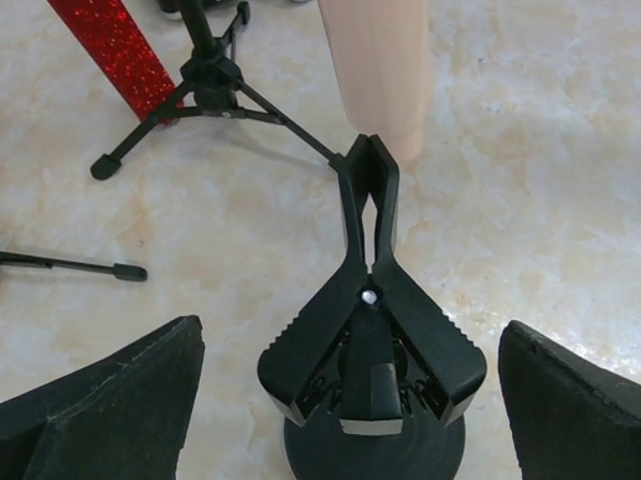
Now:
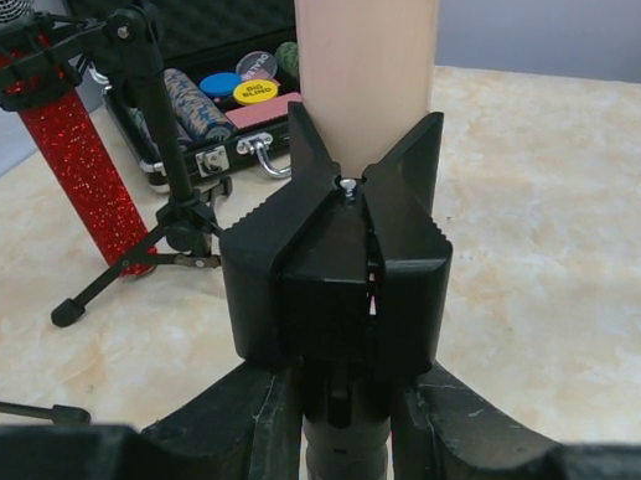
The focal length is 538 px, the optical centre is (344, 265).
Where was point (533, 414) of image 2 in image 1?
[538, 279]
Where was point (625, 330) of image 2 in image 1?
[637, 198]
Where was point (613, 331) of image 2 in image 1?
[625, 199]
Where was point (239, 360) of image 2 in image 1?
[273, 218]
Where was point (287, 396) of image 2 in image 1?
on the gripper
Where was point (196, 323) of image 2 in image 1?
[229, 178]
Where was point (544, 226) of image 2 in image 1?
[579, 73]
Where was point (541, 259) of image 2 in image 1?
[569, 115]
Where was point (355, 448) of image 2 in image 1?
moved
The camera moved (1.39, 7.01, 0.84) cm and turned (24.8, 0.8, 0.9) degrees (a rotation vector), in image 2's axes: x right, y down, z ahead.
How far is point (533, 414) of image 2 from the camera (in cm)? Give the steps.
Same point in image 1: (538, 279)
Lens distortion: small
With the camera's turn undone = (538, 279) rotated by (-24.8, -0.8, -0.9) degrees = (553, 526)
Disparity in y = 526 - 414 = 112 px
Pixels from centre = 526 - 265 = 261 px
Depth = (focal length × move down - pixels from centre × move ahead) / disparity = (538 × 7.01 - 261 × 0.84) / 112 = (3771.38 - 219.24) / 112 = 3552.14 / 112 = 31.7 cm
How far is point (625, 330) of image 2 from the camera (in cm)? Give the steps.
Same point in image 1: (637, 198)
Lens distortion: small
With the camera's turn undone = (637, 198) rotated by (-24.8, -0.8, -0.9) degrees = (639, 431)
Disparity in y = 431 - 330 = 101 px
Pixels from centre = 431 - 265 = 166 px
Depth = (focal length × move down - pixels from centre × move ahead) / disparity = (538 × 7.01 - 166 × 0.84) / 101 = (3771.38 - 139.44) / 101 = 3631.94 / 101 = 36.0 cm
